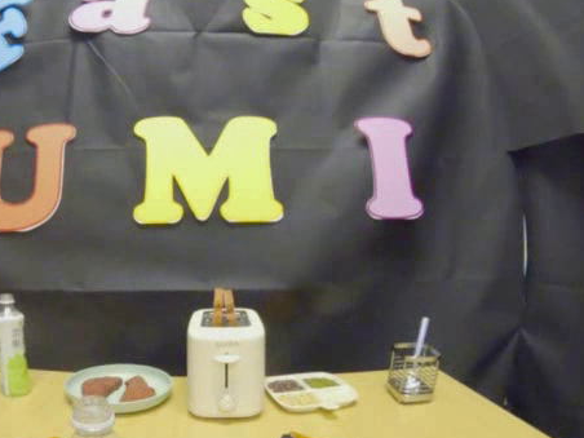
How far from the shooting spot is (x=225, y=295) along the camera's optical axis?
71.3 cm

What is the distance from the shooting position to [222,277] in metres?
0.920

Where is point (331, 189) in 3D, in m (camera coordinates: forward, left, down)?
(1.013, -0.098, -0.084)

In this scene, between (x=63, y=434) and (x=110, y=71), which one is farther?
(x=110, y=71)

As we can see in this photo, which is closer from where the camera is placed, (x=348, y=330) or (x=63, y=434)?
(x=63, y=434)

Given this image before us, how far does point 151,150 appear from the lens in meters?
0.939

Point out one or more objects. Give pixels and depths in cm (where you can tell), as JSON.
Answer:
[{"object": "white toaster", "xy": [224, 362], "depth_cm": 58.2}, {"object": "small divided dish", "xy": [310, 392], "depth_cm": 69.7}, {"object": "wire holder", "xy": [412, 371]}]

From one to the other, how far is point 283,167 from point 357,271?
0.334 metres

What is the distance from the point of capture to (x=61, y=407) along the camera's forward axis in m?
0.545

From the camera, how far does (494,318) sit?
105.5 centimetres

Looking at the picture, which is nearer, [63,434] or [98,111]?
[63,434]

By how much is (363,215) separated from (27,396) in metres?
0.865

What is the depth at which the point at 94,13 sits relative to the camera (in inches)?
37.17

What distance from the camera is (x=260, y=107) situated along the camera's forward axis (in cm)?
102.0

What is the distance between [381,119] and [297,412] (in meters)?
0.839

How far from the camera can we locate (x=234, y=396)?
0.582 metres

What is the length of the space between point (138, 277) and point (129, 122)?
0.434m

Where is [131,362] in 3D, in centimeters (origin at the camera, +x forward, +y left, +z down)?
(83.6, 35.5, 37.1)
